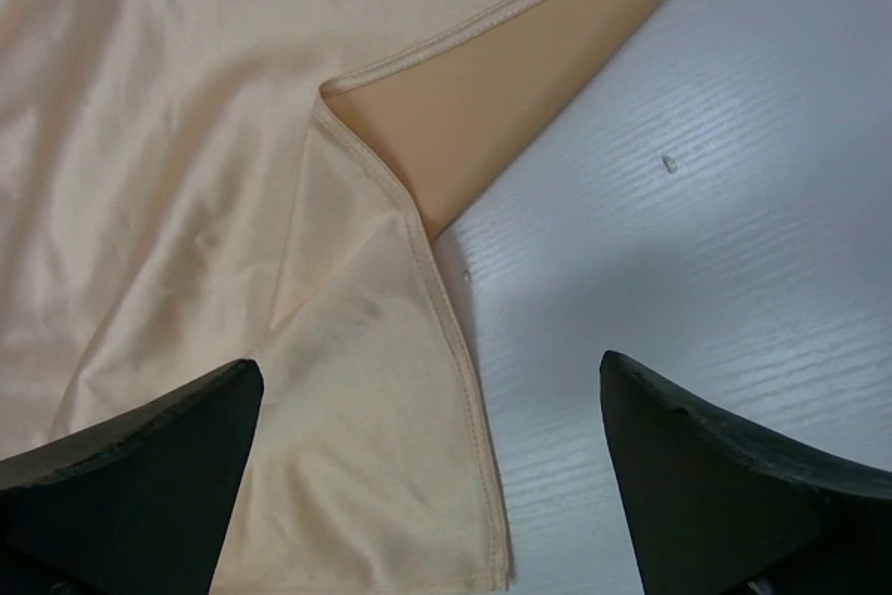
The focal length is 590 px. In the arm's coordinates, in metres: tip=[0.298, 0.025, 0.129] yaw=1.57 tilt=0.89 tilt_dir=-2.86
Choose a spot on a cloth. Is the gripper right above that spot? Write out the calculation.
Cloth: pixel (179, 215)
Going straight down, the gripper lands at: (519, 331)
Gap right in the image ≈ -0.171 m
Gap up in the image ≈ 0.055 m
Image right, in the arm's axes = (cos(yaw), sin(yaw)) = (cos(1.57), sin(1.57)) = (0.001, 1.000)
Image up, in the arm's axes = (-sin(yaw), cos(yaw)) = (-1.000, 0.001)
Move = gap right × image right + gap up × image up = -0.171 × (0.001, 1.000) + 0.055 × (-1.000, 0.001) = (-0.055, -0.171) m
New position = tip + move = (0.298, 0.025) + (-0.055, -0.171) = (0.243, -0.146) m
Length of the move = √((-0.055)² + (-0.171)²) = 0.180 m
Lined up (within 0.02 m)? 0.180 ≥ 0.02, so no
